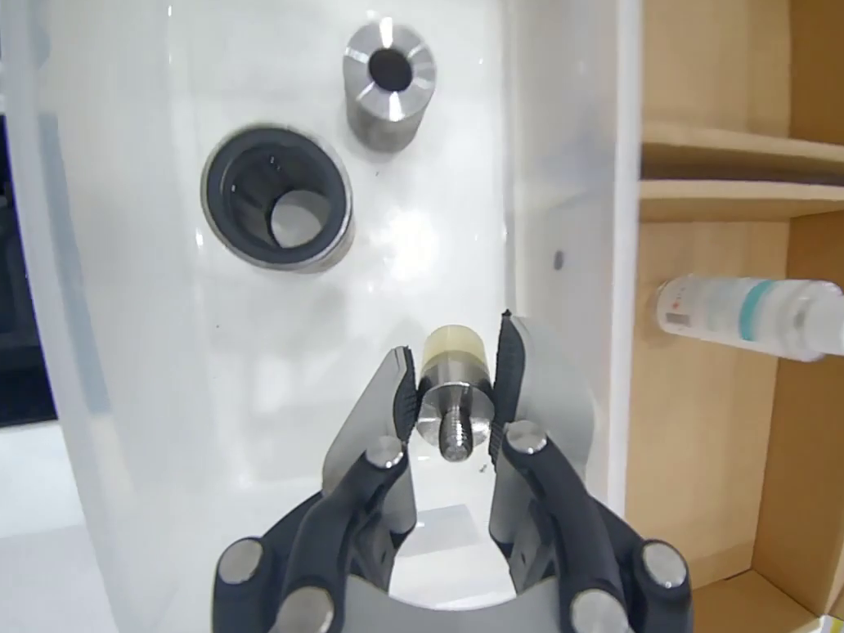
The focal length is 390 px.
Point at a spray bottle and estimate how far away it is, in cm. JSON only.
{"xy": [778, 318], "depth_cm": 18.1}
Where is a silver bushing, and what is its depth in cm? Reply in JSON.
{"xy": [386, 83], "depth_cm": 15.9}
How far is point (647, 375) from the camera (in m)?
0.274
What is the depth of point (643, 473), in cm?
28.9
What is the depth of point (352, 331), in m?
0.223
